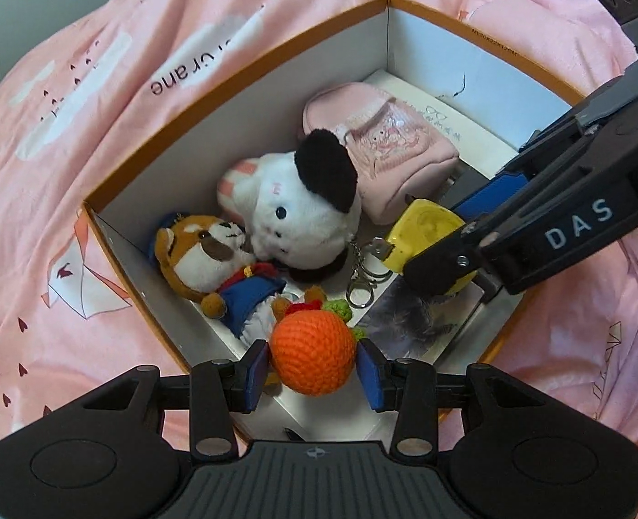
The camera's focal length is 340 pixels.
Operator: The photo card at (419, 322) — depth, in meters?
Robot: Close to 0.196 m.
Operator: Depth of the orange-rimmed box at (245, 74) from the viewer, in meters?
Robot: The depth is 0.180 m.
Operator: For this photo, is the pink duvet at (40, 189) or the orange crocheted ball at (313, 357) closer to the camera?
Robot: the orange crocheted ball
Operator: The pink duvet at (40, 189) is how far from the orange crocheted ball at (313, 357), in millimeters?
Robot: That's roughly 316 mm.
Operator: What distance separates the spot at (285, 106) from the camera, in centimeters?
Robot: It's about 22.6 cm away.
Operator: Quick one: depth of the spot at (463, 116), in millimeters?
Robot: 244 mm or so.
